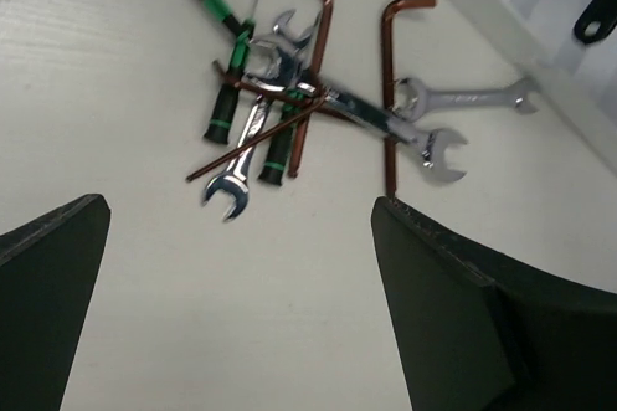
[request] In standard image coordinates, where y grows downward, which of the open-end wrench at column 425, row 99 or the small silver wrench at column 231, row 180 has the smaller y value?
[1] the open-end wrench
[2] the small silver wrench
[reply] [1] the open-end wrench
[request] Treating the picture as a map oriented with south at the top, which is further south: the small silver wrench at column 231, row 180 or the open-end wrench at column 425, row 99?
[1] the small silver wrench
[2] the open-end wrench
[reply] [2] the open-end wrench
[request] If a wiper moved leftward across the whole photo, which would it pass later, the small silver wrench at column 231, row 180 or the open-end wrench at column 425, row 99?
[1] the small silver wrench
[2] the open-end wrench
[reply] [1] the small silver wrench
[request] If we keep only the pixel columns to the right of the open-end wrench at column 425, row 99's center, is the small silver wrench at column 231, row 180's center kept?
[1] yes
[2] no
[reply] [2] no
